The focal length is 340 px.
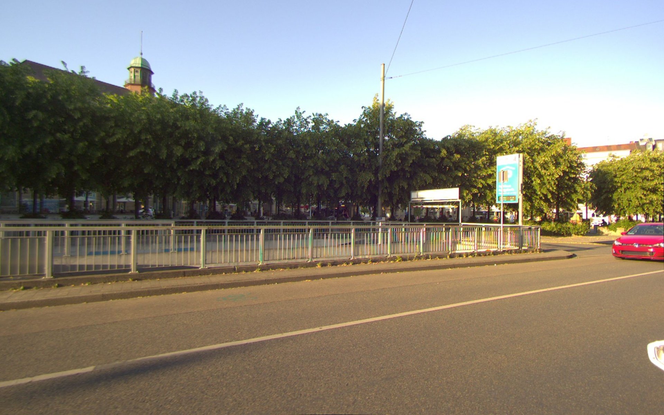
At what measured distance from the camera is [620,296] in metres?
6.31

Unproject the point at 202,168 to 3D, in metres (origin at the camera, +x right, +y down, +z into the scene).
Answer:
(-6.98, -2.09, 18.06)

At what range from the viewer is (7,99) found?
13998mm

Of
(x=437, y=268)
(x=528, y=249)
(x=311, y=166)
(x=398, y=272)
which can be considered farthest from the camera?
(x=311, y=166)

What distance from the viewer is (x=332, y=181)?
2147 cm

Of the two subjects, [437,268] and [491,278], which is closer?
[491,278]

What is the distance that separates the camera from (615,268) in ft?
32.6

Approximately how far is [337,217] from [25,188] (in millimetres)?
16576

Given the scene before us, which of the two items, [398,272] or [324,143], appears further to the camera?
[324,143]

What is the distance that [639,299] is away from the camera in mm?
6078

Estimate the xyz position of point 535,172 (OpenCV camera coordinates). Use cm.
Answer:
(1462, -264, 2473)

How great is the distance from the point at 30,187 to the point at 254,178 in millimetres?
10752

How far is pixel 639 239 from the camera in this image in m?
12.6

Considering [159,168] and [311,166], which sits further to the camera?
[311,166]

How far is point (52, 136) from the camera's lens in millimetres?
14833

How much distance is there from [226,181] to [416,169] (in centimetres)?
1180

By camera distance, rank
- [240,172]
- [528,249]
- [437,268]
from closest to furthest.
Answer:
[437,268]
[528,249]
[240,172]

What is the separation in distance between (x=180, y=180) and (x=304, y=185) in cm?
689

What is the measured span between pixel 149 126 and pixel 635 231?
22.0 meters

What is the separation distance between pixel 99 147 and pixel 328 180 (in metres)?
12.1

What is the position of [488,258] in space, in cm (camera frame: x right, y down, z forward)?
(523, 158, 1154)

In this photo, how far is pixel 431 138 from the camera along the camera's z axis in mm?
24463

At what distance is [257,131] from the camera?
21602 mm
